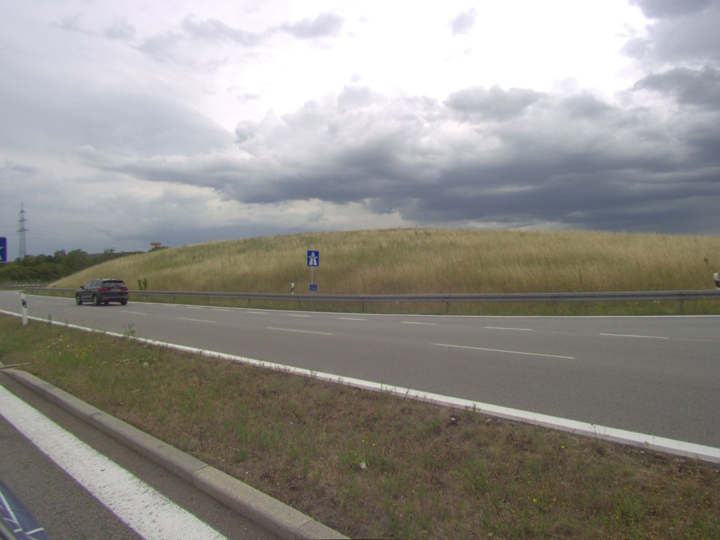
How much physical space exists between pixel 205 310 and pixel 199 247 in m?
44.6

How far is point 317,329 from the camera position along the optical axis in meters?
13.3

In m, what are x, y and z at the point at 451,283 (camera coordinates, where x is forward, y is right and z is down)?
(24.57, 4.97, 0.73)

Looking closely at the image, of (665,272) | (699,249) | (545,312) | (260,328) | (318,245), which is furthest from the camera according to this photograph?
(318,245)

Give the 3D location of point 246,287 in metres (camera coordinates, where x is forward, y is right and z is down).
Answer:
(32.64, -8.30, 1.22)

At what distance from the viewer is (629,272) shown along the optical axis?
73.3 feet

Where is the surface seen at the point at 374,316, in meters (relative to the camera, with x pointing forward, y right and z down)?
(18.19, 0.58, 1.83)

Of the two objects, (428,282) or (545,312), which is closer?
(545,312)

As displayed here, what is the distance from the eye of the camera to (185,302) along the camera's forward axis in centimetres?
2793

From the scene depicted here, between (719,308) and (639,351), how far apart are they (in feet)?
31.4

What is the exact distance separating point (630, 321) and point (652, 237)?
27.8 meters

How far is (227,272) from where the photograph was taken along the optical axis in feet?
126

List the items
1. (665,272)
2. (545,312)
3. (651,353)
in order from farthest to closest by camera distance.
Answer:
(665,272), (545,312), (651,353)

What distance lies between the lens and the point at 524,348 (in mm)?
8926

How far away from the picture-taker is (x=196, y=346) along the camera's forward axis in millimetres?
9574

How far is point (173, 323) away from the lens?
15.8 meters

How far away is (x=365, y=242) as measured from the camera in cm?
4698

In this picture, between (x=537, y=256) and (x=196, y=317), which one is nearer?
(x=196, y=317)

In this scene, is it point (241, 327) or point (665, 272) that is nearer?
point (241, 327)

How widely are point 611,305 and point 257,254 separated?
3638 cm

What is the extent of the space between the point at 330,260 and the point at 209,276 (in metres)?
10.8

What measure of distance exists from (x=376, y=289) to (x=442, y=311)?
20.9 feet

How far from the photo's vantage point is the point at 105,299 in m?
25.2
